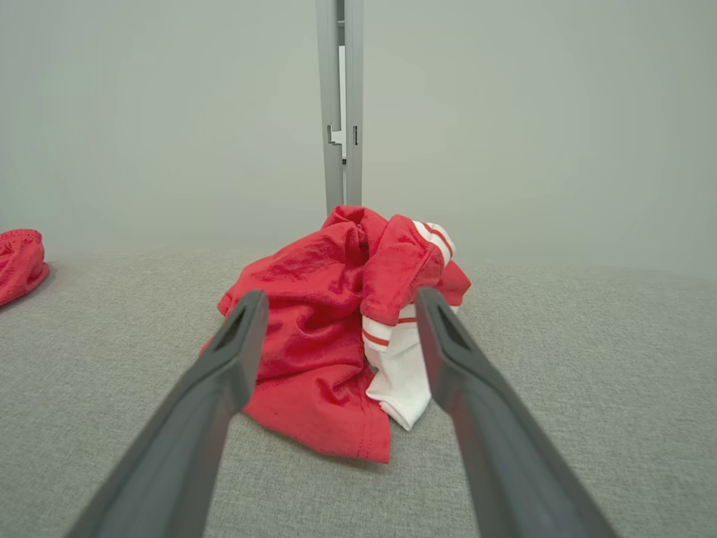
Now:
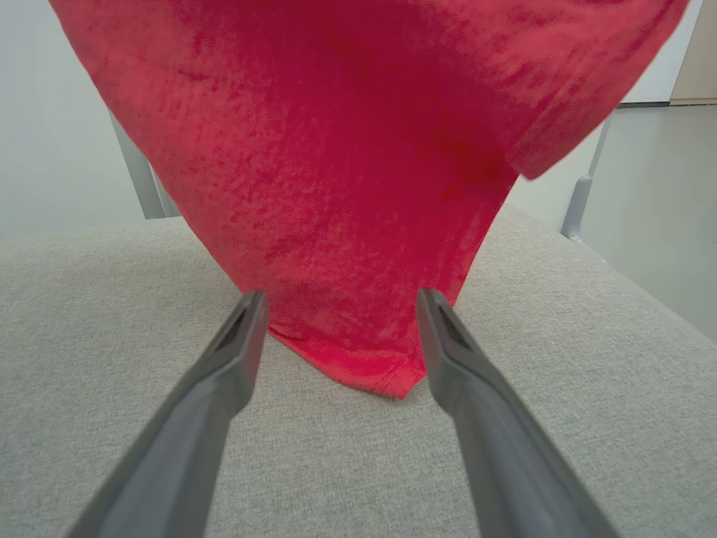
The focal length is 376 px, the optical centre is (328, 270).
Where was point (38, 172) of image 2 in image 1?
[253, 195]
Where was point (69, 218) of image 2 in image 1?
[266, 236]
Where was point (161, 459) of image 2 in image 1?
on the gripper
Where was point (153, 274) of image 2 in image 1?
hidden
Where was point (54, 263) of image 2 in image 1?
hidden
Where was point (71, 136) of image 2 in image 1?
[286, 169]
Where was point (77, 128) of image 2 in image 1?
[292, 163]
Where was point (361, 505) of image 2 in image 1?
out of view
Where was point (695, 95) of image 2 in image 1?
out of view
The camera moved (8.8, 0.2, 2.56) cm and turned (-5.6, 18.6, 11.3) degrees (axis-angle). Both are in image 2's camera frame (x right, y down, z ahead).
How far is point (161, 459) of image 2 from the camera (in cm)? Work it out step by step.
Match in image 1: it moves with the camera, so can't triangulate
Depth ≈ 6.1 cm
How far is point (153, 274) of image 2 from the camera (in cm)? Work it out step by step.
Match in image 1: hidden, so can't triangulate
Depth ≈ 33.8 cm
